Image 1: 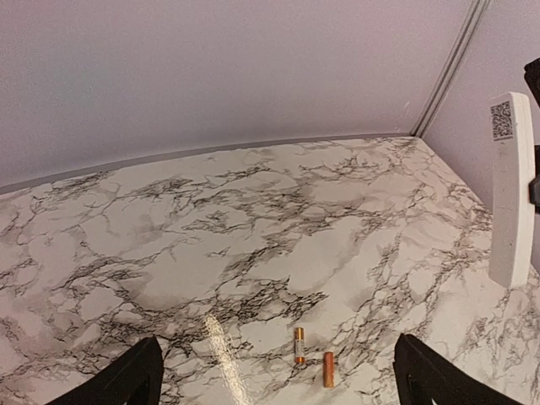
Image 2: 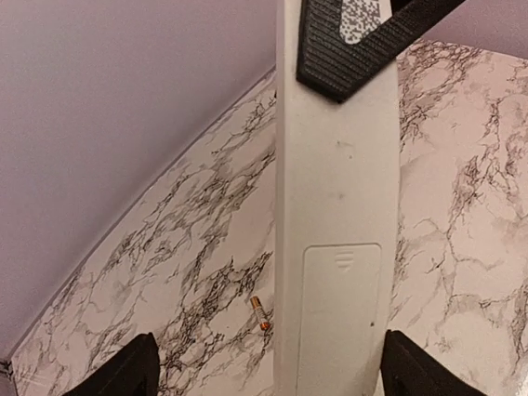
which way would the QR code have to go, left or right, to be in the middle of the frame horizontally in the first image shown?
left
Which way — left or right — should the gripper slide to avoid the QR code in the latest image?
left
